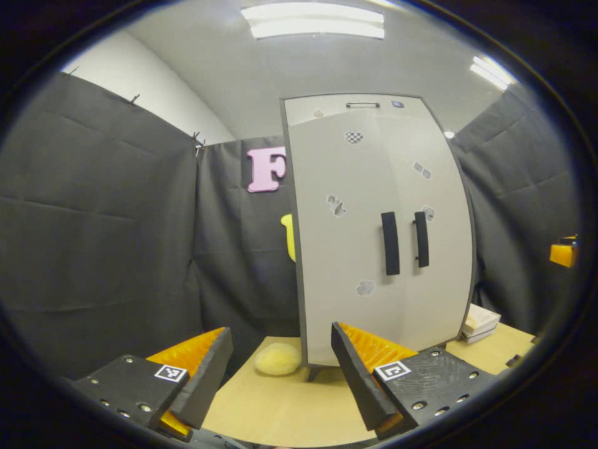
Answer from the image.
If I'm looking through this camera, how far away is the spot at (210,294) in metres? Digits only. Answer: 0.722
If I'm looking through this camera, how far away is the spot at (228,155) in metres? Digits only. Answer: 0.778
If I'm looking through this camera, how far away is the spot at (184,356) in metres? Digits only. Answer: 0.075
